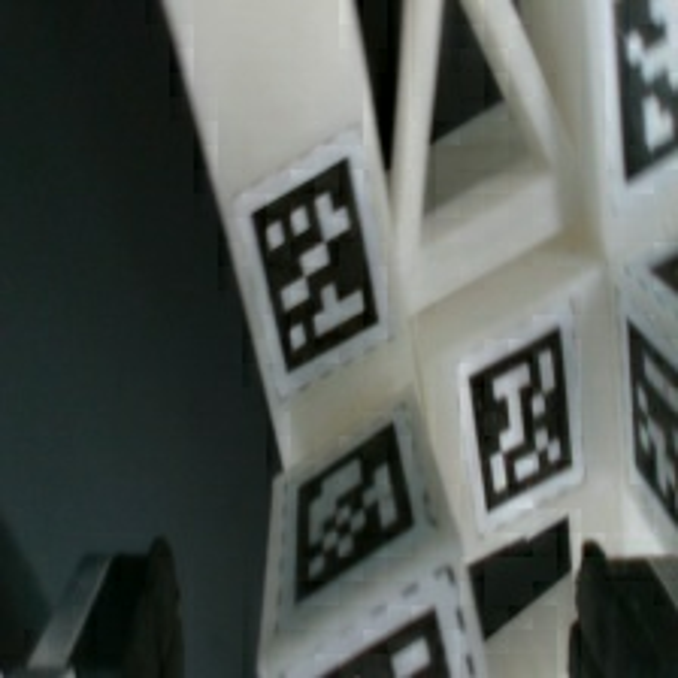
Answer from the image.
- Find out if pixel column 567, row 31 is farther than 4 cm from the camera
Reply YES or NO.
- YES
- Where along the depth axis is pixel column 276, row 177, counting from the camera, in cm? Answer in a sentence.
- Seen from the camera, pixel column 276, row 177 lies at a depth of 9.4 cm.
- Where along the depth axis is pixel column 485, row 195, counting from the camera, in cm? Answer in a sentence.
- The estimated depth of pixel column 485, row 195 from the camera is 10.7 cm.
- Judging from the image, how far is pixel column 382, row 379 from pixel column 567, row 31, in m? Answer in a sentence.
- Pixel column 567, row 31 lies at a distance from pixel column 382, row 379 of about 0.056 m.
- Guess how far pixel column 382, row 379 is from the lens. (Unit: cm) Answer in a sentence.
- Relative to the camera, pixel column 382, row 379 sits at a depth of 10.4 cm.
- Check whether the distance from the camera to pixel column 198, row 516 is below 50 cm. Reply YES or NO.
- YES
